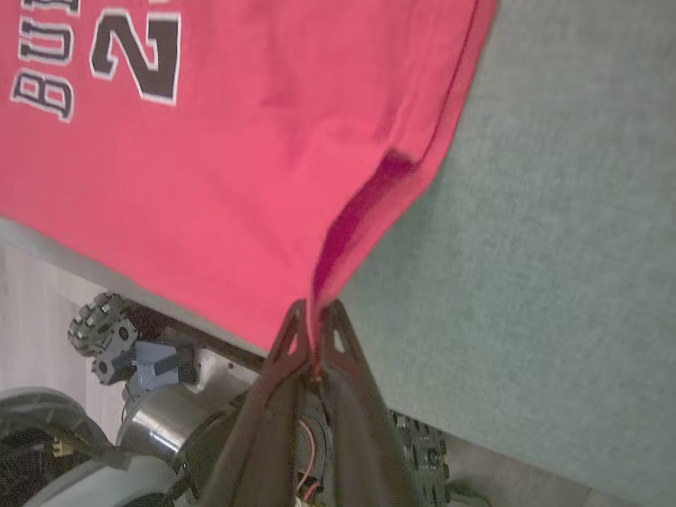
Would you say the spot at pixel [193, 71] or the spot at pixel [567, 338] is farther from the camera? Seen from the camera, of the spot at pixel [193, 71] and the spot at pixel [567, 338] the further one is the spot at pixel [193, 71].
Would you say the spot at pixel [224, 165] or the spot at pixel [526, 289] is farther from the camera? Seen from the camera, of the spot at pixel [224, 165] and the spot at pixel [526, 289] the further one is the spot at pixel [224, 165].
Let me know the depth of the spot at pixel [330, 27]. Measured from the camera, the spot at pixel [330, 27] is 15.9 cm away.
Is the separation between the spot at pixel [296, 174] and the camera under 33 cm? Yes
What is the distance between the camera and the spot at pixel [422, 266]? The image puts the spot at pixel [422, 266] at a depth of 16.9 cm.
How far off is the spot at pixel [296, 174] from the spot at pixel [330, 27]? The straight-line distance between the spot at pixel [330, 27] and the spot at pixel [296, 174] is 6.5 cm.
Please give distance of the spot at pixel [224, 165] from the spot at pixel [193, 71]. distance from the spot at pixel [224, 165] to the spot at pixel [193, 71] is roughly 5.2 cm
